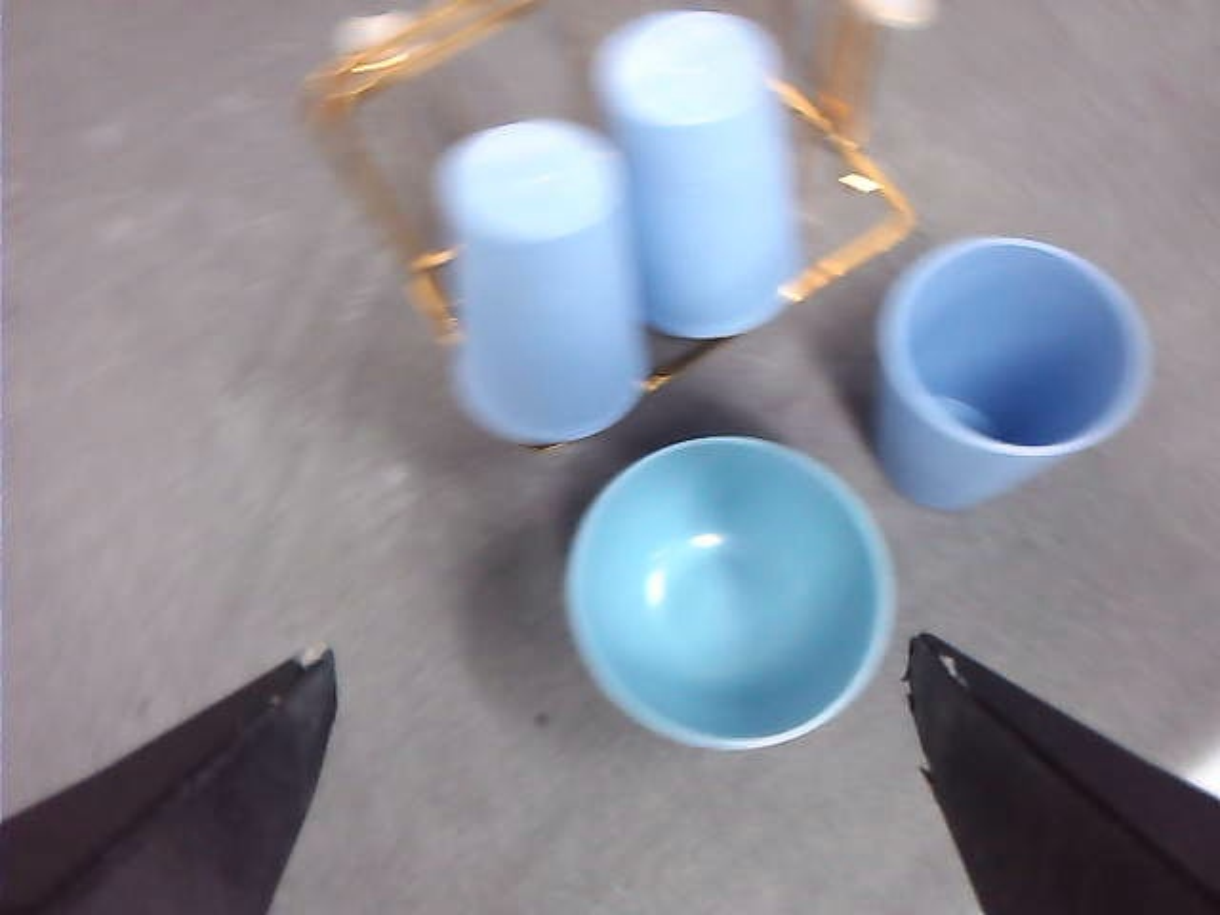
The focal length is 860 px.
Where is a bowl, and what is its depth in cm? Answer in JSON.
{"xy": [731, 580], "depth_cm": 37.6}
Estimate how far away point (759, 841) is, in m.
0.349
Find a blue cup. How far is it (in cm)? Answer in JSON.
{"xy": [1015, 351], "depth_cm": 35.4}
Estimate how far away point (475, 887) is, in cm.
35.2
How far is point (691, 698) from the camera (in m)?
0.345
